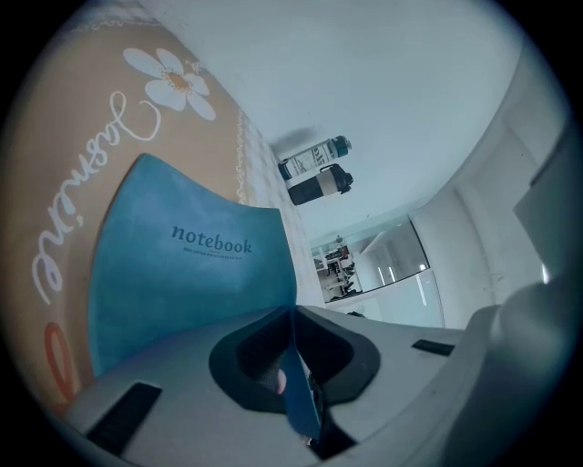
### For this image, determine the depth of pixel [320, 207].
39.9 inches

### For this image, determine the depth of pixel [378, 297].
80.6 inches

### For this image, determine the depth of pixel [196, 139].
5.1 inches

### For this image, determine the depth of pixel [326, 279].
141.6 inches

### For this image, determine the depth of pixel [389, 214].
61.8 inches

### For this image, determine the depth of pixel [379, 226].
68.9 inches

